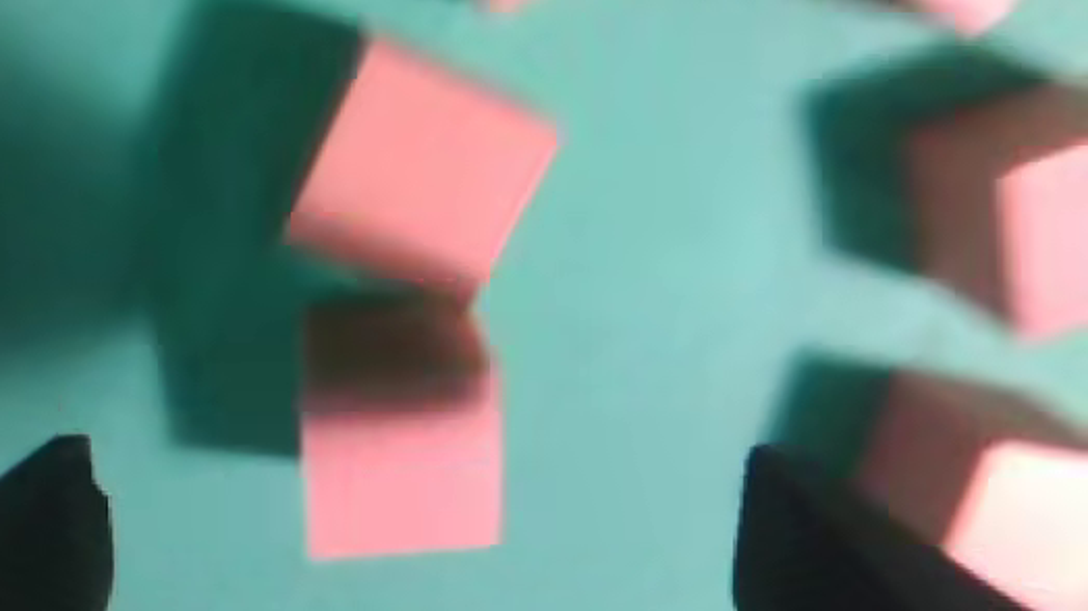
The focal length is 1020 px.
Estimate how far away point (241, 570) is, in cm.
19.0
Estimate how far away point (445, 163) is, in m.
0.14
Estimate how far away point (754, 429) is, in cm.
19.2
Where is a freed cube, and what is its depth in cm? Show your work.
Pixel: (430, 163)
Opposite edges: (376, 274), (469, 83)
Apparent span = sqrt((469 - 376)^2 + (274 - 83)^2) = 212 px
Physical span: about 3.0 cm
Depth = focal length * physical span / apparent span = 1020 * 3.0 / 212 = 14.4 cm
